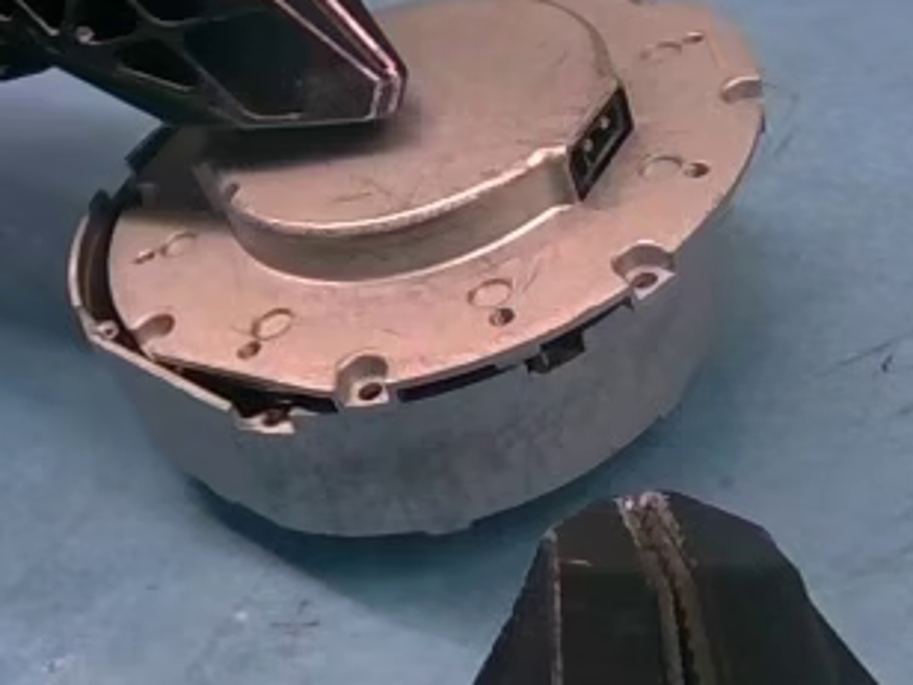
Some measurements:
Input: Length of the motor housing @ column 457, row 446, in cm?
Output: Roughly 9.6 centimeters at its longest.
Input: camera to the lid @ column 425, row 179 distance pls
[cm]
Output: It's roughly 14.6 centimeters from the lens.
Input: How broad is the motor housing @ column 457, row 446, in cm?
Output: I'd say 5.2 centimeters.
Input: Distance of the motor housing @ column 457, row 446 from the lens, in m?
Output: Maybe 0.143 meters.
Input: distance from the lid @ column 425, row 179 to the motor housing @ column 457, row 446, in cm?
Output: ~3.4 centimeters
